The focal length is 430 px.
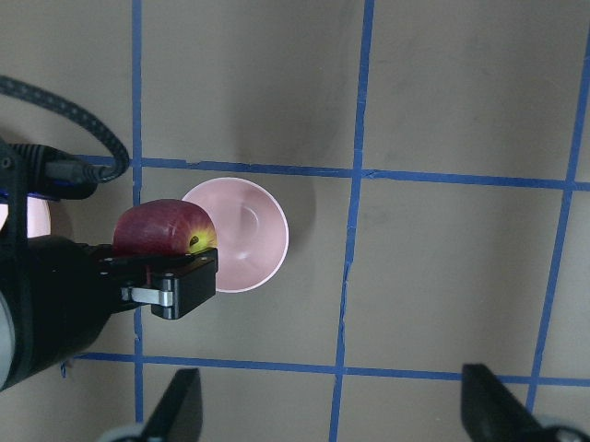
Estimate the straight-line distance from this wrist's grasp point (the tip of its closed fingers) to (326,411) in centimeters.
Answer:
40.7

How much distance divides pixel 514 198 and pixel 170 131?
39.0 cm

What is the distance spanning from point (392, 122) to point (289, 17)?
15.4 cm

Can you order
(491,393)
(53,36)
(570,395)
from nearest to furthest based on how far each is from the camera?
(491,393) → (53,36) → (570,395)

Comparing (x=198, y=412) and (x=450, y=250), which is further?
(x=450, y=250)

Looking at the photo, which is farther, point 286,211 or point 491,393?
point 286,211

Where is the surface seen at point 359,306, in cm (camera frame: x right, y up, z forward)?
(7.4, -9.8, 50.3)

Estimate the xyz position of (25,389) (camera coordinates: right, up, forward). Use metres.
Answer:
(-0.334, -0.206, 0.525)

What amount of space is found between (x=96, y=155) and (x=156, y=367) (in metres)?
0.261

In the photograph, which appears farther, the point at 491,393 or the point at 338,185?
the point at 338,185

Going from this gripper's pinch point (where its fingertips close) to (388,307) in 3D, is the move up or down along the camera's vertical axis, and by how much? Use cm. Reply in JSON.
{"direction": "down", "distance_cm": 4.2}

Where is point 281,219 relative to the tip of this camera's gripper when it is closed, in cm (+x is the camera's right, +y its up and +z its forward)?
(-2.7, 6.1, 28.2)

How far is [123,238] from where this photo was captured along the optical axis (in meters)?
0.293

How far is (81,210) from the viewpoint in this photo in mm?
485

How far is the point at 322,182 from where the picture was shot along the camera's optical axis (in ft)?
1.570

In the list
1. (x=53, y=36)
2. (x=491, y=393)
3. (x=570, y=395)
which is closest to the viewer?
(x=491, y=393)

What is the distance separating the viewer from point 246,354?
51.5 cm

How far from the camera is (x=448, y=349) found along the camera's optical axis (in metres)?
0.511

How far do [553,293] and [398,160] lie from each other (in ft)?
0.792

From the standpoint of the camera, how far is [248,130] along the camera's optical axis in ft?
1.539

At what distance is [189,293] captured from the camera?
0.272 metres

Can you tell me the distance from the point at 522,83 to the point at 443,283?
0.768ft

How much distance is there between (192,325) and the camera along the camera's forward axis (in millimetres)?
509

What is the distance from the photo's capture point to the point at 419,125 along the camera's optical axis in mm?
466

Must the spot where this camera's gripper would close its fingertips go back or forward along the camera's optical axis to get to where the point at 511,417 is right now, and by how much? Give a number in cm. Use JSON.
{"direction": "back", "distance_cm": 4.7}

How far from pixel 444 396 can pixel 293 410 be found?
0.610ft

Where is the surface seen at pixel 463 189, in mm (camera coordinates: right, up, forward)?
(186, 37, 477)
